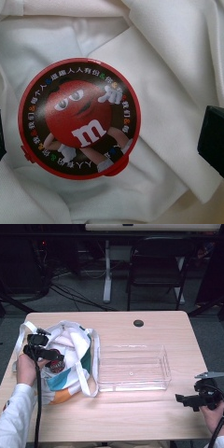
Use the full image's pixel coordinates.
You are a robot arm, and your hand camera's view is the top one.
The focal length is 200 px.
* **farther object (pixel <177, 206> | pixel <41, 91>):** pixel <177, 206>
* **the round red candy tin at <78, 117> depth estimate (cm):** 10.3
* **pixel <153, 120> camera distance (cm):** 18.1
* **distance from camera to pixel <185, 214> (cm):** 17.4
* **camera-nearest of pixel <43, 144> and pixel <137, 206>:** pixel <43, 144>
* **lens-to-pixel <117, 99> distance (cm):** 10.8
* **distance from the round red candy tin at <78, 117> to pixel <185, 214> (cm):** 13.2
